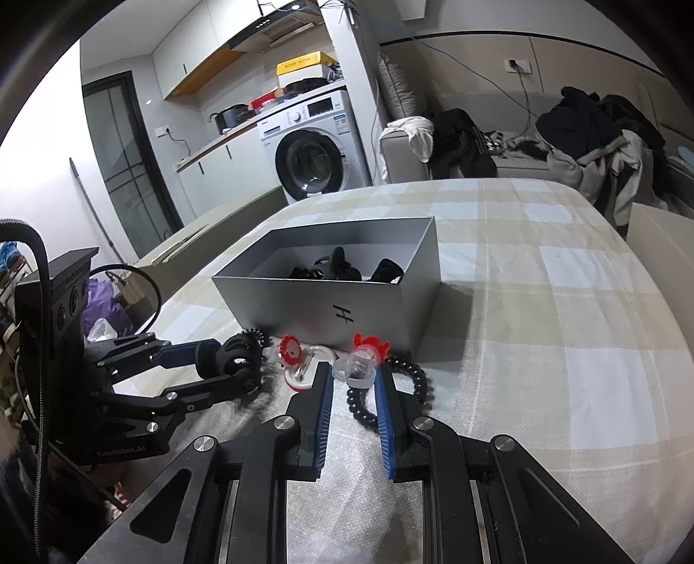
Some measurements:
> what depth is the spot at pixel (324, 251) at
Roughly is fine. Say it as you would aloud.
Eleven inches
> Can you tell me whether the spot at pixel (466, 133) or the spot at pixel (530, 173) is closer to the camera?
The spot at pixel (530, 173)
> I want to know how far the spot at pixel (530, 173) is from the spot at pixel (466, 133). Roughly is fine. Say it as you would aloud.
Fifteen inches
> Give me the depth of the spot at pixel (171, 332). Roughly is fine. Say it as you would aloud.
Twelve inches
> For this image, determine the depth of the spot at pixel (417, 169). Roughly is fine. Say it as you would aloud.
Forty-one inches
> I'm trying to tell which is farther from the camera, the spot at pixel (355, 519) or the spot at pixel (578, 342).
The spot at pixel (578, 342)
